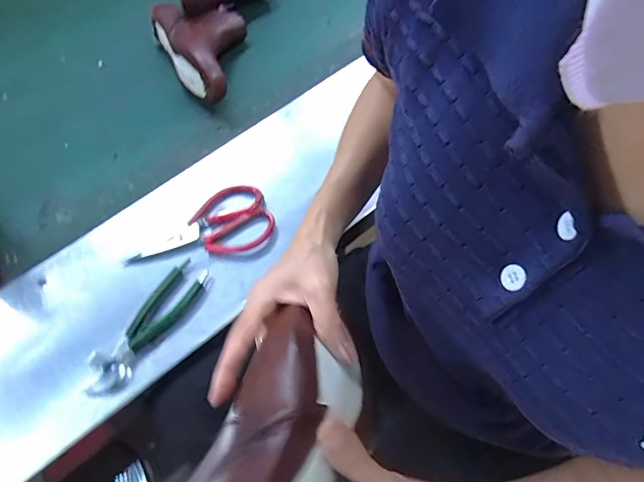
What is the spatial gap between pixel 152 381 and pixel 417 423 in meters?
0.378

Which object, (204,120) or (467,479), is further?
(204,120)

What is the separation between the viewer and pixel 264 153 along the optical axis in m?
0.628

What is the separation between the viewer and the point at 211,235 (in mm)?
568

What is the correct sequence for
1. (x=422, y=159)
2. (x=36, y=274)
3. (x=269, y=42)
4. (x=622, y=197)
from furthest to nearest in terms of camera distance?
1. (x=269, y=42)
2. (x=36, y=274)
3. (x=422, y=159)
4. (x=622, y=197)

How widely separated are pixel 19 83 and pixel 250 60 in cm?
41.4

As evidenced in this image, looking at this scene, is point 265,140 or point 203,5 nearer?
point 265,140

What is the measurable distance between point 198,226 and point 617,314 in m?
0.495

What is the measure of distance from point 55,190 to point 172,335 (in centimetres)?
32.7

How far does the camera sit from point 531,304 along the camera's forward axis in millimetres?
204

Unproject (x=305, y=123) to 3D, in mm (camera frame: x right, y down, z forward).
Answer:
(-27, -179, 652)

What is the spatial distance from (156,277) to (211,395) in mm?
288

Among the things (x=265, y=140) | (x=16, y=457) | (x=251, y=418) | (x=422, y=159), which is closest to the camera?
(x=422, y=159)

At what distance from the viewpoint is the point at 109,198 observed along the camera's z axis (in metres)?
0.629

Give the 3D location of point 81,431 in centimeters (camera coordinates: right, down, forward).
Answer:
(-26.9, 21.2, 44.7)

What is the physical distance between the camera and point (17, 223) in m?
0.612

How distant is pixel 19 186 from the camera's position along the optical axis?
632 mm

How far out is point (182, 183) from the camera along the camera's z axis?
603 millimetres

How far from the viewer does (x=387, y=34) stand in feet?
0.825

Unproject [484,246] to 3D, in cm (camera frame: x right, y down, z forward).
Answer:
(8.1, 0.3, 21.4)

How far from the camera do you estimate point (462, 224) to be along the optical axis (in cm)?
21.7

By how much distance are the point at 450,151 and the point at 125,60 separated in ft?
2.491

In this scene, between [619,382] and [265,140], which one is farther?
[265,140]
